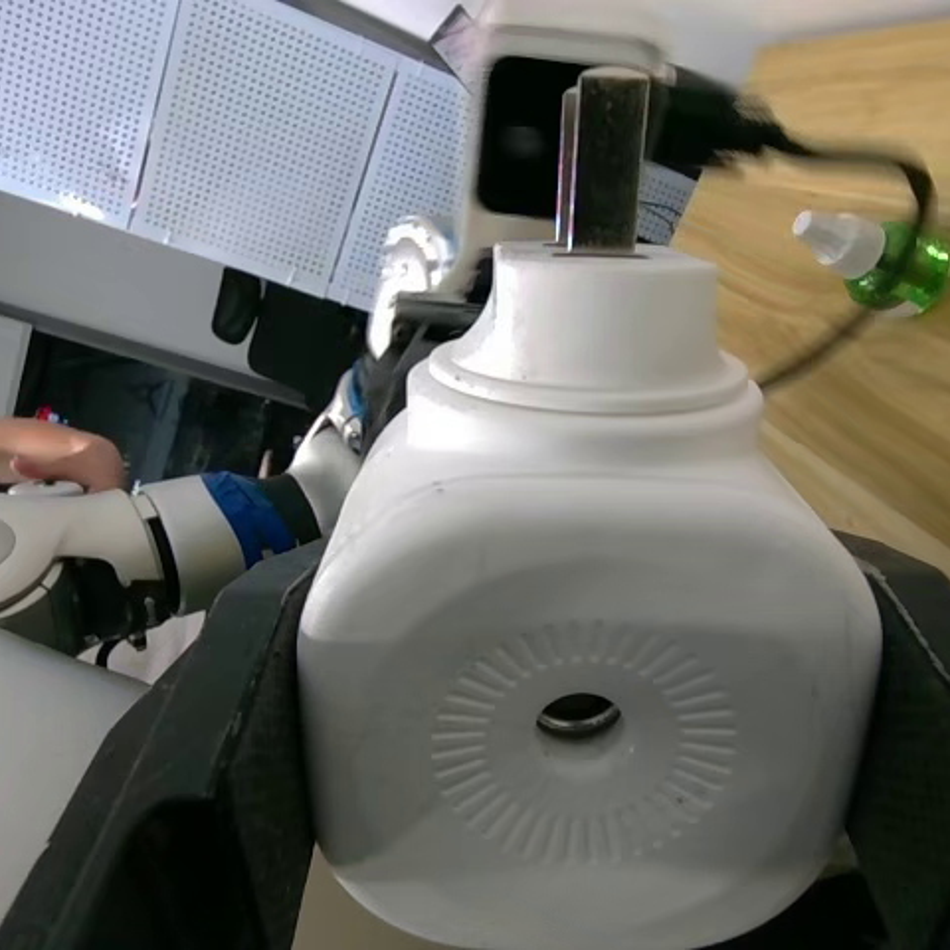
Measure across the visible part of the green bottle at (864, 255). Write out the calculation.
Actual size ≈ 8.4 cm
Edges: (793, 224), (945, 292)
Size in the image = sqrt((945 - 793)^2 + (292 - 224)^2) = 167 px
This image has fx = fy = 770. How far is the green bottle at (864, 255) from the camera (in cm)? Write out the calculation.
Depth = focal length * actual size / size in the image = 770 * 8.4 / 167 = 38.7 cm
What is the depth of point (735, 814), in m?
0.08
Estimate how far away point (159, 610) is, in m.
0.33
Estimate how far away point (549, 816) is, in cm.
8.0
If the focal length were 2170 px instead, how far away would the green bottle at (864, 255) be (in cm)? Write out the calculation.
Depth = focal length * actual size / size in the image = 2170 * 8.4 / 167 = 109.1 cm
